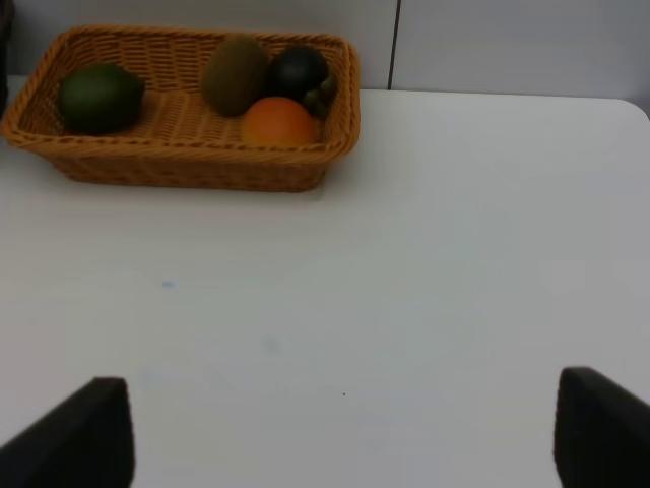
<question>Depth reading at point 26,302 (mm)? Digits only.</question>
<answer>511</answer>
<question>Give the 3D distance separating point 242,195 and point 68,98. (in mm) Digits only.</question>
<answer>205</answer>
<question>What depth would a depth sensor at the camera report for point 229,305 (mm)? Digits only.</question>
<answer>511</answer>
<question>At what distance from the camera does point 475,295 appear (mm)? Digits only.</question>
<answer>522</answer>
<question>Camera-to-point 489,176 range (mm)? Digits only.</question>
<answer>629</answer>
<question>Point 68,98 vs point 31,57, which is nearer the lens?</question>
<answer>point 68,98</answer>
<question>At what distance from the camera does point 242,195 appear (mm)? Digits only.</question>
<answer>605</answer>
